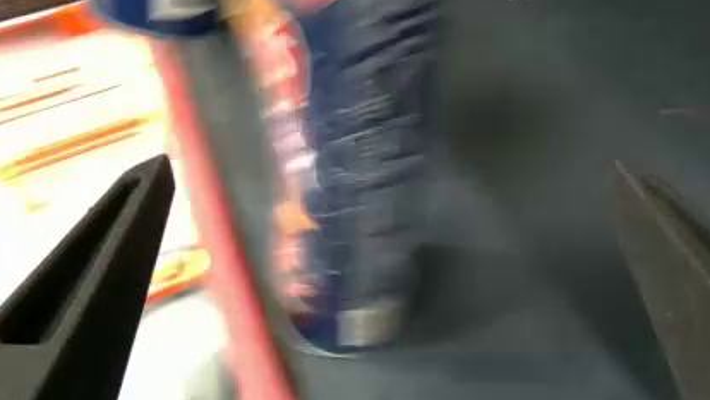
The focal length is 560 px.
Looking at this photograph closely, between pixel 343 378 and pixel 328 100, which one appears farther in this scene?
pixel 343 378

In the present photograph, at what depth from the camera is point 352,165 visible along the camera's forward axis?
0.635 feet

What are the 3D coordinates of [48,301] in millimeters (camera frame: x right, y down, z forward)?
(-47, 15, 85)

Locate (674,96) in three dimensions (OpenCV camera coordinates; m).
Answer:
(0.212, -0.068, 0.367)

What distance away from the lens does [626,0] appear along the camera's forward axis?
38.1cm

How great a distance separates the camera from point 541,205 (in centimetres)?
34.4

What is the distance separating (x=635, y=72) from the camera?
39.1cm

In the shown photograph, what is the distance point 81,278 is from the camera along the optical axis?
0.090 m

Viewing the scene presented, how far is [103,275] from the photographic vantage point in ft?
0.287

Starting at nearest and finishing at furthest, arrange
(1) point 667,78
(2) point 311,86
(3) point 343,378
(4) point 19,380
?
(4) point 19,380 < (2) point 311,86 < (3) point 343,378 < (1) point 667,78

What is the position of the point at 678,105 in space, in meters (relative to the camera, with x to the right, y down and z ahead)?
(0.213, -0.062, 0.366)

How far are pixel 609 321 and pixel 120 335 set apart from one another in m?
0.268

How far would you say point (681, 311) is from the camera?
0.094 metres

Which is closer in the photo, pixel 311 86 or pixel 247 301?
pixel 311 86

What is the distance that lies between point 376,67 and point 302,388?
17.1 centimetres

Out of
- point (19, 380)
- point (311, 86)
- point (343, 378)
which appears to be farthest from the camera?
point (343, 378)

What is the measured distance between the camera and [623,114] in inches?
15.69

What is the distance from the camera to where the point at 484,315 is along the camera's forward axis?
0.979 feet

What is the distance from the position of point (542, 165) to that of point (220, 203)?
209 millimetres

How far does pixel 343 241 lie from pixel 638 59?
0.938 feet

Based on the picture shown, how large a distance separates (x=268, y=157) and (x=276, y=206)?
0.044m

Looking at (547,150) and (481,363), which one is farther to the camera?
(547,150)

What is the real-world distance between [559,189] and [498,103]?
0.291 ft
